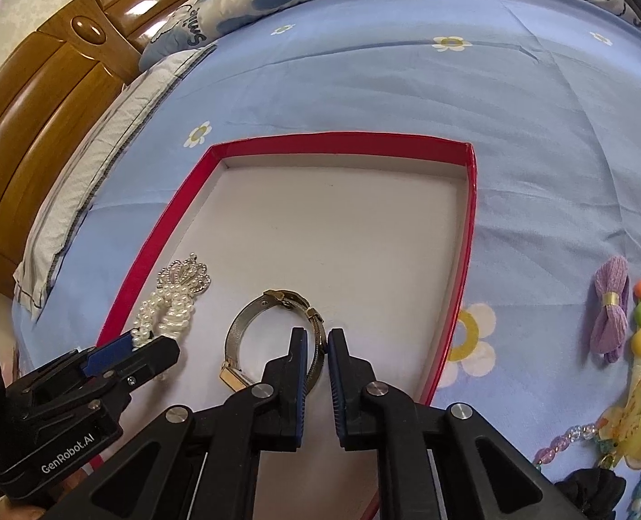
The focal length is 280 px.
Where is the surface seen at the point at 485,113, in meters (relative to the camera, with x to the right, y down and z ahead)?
(0.124, -0.109, 0.161)

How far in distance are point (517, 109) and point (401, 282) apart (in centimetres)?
17.1

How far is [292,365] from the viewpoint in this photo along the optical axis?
0.307 feet

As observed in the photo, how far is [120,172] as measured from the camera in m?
0.38

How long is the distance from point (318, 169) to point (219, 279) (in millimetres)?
102

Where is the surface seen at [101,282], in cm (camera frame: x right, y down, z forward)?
(-25.0, 2.5, 24.5)

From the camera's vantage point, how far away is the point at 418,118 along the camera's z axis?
0.18m

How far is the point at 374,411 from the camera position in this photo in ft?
0.23

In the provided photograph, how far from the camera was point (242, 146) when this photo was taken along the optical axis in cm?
21.2

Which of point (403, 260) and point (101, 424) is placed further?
point (403, 260)

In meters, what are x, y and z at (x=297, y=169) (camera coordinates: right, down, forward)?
(-0.016, -0.067, 0.197)

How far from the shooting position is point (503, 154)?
0.14m

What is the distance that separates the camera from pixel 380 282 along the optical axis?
13.8cm

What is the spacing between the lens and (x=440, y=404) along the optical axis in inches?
4.03

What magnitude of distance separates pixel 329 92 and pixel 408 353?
23.8cm

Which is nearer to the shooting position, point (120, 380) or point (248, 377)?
point (120, 380)

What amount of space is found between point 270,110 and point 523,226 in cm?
25.2

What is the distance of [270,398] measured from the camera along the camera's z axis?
74 mm

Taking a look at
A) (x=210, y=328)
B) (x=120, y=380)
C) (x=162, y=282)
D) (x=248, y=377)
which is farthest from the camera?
(x=162, y=282)

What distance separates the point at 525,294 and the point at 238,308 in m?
0.16

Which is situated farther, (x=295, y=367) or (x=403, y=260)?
(x=403, y=260)

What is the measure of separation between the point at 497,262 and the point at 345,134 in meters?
0.12

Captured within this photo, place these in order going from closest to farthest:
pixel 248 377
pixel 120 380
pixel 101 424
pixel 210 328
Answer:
1. pixel 101 424
2. pixel 120 380
3. pixel 248 377
4. pixel 210 328
